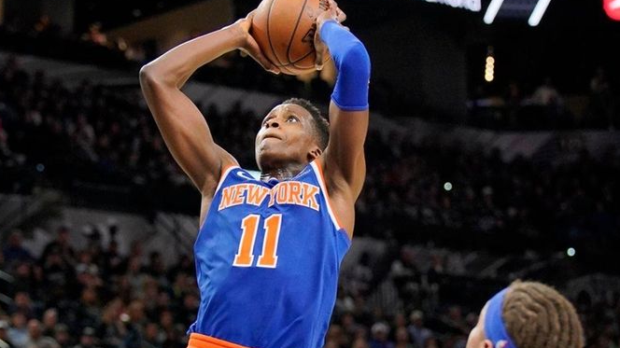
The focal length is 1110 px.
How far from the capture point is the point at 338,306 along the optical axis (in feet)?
52.5

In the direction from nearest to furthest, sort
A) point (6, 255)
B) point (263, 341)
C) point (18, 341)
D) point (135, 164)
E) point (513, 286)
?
point (513, 286)
point (263, 341)
point (18, 341)
point (6, 255)
point (135, 164)

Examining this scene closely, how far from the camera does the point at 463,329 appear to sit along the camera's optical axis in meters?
16.6

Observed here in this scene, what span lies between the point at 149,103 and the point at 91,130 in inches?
524

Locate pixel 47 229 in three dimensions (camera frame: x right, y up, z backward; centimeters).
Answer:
(-394, -84, -1662)

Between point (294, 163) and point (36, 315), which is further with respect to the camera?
point (36, 315)

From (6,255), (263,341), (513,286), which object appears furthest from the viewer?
(6,255)

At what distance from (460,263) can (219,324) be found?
57.0 ft

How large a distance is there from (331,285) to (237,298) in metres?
0.37

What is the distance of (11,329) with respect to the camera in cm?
1127

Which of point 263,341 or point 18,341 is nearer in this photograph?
point 263,341

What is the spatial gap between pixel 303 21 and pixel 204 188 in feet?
2.50

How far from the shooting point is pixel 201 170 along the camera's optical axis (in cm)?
436

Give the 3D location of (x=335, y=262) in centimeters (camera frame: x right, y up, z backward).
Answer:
(10, -33, -413)

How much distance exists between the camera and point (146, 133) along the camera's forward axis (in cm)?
1814

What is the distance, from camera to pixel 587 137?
2625 cm

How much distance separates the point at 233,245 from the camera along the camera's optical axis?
406 cm

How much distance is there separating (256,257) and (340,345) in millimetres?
10230

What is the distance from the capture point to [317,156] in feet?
14.6

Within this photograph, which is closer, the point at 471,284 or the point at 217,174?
the point at 217,174

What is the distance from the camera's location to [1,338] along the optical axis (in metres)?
11.0

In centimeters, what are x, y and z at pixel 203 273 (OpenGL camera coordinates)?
(-40, -37, -410)

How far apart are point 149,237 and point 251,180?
1389 cm
